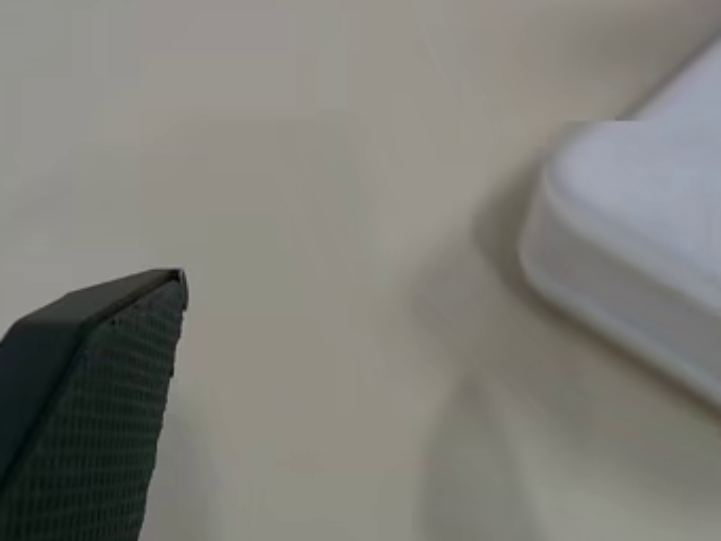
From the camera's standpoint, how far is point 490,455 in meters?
0.157

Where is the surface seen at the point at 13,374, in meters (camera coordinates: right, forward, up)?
(-0.029, 0.071, -0.009)

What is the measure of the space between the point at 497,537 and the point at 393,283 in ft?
0.189

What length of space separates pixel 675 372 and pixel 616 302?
19mm

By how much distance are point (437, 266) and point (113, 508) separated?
0.113 metres

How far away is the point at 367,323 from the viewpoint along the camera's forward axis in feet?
0.565

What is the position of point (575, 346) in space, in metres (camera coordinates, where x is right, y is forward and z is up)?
(0.045, 0.173, -0.016)

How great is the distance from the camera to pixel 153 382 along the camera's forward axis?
0.095m

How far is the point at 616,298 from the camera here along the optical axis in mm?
162

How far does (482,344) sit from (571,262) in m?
0.025

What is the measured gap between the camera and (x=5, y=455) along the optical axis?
64mm

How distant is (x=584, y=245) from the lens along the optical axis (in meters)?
0.161

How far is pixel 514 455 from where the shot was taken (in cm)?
15.7

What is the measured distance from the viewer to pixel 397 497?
14.9cm

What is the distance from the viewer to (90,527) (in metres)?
0.075

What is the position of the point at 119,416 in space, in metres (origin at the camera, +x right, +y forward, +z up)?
(-0.023, 0.083, -0.014)

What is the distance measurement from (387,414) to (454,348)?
0.021m
